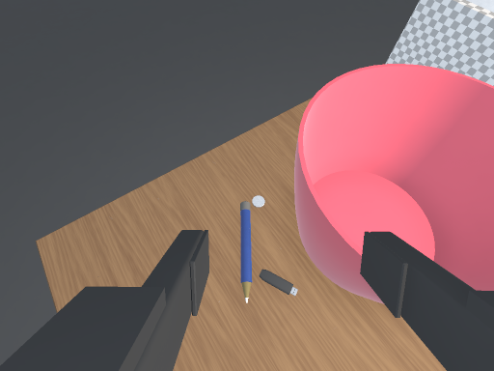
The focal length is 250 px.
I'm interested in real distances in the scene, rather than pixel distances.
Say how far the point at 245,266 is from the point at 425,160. 10.8 inches
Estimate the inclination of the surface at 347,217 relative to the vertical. 90°
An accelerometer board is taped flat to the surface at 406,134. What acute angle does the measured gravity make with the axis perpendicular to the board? 79°
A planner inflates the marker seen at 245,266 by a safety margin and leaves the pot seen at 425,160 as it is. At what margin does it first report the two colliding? 2.4 inches
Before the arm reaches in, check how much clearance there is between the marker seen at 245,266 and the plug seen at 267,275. 0.3 inches
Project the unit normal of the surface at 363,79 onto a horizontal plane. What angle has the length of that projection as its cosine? 5°
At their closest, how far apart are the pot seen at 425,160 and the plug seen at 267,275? 1.4 inches
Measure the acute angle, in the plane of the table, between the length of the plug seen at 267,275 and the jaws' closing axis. 28°
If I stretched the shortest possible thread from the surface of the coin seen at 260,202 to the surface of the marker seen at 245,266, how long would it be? 0.2 inches
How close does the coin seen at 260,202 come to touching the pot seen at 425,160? 1.8 inches
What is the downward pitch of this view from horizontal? 60°
